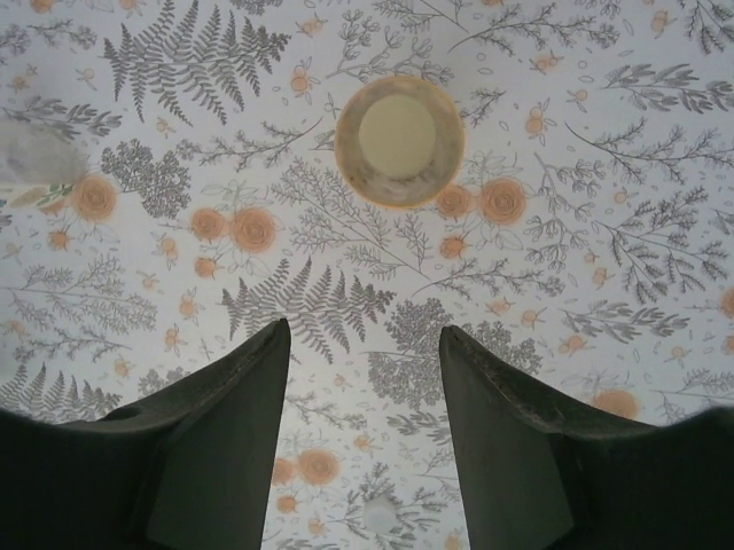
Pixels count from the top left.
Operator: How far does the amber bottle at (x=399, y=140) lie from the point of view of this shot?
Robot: Maybe 0.177 m.
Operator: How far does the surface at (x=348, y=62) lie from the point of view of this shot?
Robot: Maybe 0.364 m.
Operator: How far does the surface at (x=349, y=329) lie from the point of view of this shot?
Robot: Maybe 0.410 m.
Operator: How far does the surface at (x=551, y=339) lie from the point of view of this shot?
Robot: Maybe 0.400 m.
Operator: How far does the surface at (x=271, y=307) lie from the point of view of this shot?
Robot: Maybe 0.411 m.
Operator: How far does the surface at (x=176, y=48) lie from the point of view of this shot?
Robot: Maybe 0.370 m.
